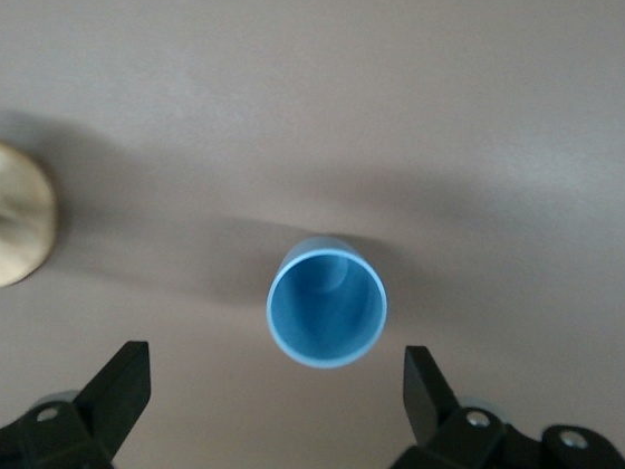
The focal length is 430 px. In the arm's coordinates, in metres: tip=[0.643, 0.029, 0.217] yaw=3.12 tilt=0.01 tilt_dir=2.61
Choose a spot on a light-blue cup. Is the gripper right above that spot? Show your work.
Light-blue cup: at (327, 304)
Going straight down, the gripper lands at: (291, 252)
Offset right in the image ≈ 0.031 m
Offset up in the image ≈ -0.042 m
Image right, in the arm's axes = (cos(yaw), sin(yaw)) = (cos(3.12), sin(3.12)) = (-1.000, 0.022)
Image up, in the arm's axes = (-sin(yaw), cos(yaw)) = (-0.022, -1.000)
Move = offset right × image right + offset up × image up = 0.031 × (-1.000, 0.022) + (-0.042) × (-0.022, -1.000) = (-0.030, 0.043) m
New position = tip + move = (0.643, 0.029) + (-0.030, 0.043) = (0.613, 0.072) m
Distance to move = √((-0.030)² + 0.043²) = 0.052 m
Lined up (within 0.02 m)? 0.052 ≥ 0.02, so no
